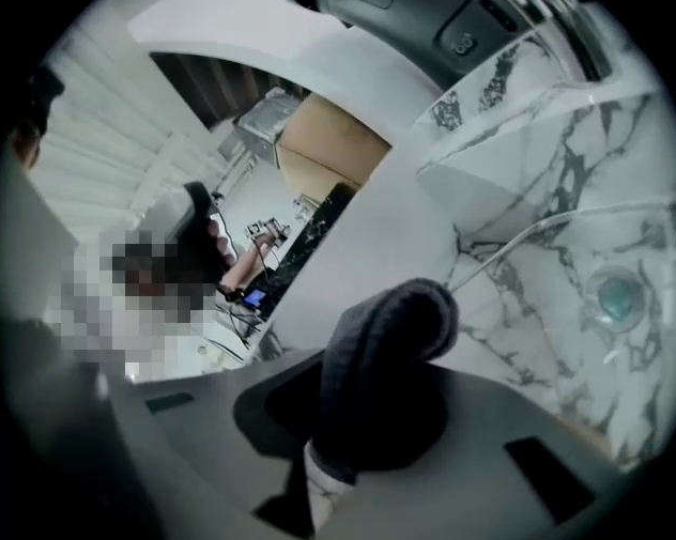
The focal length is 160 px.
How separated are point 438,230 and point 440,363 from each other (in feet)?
0.53

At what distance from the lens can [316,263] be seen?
16.2 cm

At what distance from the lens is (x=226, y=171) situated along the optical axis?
2140 mm

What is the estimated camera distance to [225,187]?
2.30 meters

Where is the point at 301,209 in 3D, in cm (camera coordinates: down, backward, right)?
(-42.3, -107.0, -25.7)

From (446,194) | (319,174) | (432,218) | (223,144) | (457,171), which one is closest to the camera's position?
(457,171)

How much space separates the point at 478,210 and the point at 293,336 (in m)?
0.25

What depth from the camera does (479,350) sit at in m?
0.12

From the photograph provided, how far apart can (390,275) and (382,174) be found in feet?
0.38

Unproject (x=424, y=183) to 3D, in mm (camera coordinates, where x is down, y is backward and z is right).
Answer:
(-105, -167, 103)

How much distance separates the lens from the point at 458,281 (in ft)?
0.60

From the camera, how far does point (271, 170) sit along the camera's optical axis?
2472 millimetres

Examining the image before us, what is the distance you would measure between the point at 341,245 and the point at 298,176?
0.68 m

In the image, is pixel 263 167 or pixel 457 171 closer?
pixel 457 171

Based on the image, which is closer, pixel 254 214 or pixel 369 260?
pixel 369 260

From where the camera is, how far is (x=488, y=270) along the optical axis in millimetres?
152

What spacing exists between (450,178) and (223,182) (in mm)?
3316

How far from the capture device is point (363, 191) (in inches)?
6.33

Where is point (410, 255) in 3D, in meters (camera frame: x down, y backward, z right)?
(-0.018, -0.185, 0.087)

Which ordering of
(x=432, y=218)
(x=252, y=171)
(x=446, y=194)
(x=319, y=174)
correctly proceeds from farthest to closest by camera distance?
(x=252, y=171), (x=319, y=174), (x=432, y=218), (x=446, y=194)

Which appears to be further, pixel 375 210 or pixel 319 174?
pixel 319 174

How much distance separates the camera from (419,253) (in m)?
0.19

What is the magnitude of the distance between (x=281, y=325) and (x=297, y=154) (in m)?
0.56
